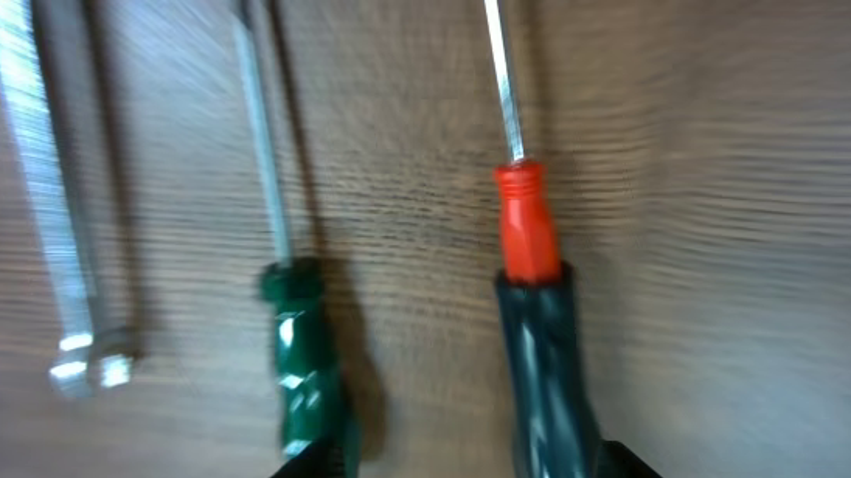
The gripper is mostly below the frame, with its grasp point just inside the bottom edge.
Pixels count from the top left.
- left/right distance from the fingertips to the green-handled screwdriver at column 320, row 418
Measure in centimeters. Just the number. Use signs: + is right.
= -3.8
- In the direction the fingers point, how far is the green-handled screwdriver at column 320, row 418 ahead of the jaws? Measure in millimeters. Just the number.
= 29
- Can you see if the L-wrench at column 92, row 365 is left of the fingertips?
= Yes.
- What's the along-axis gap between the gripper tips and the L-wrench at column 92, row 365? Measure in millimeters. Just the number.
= 49
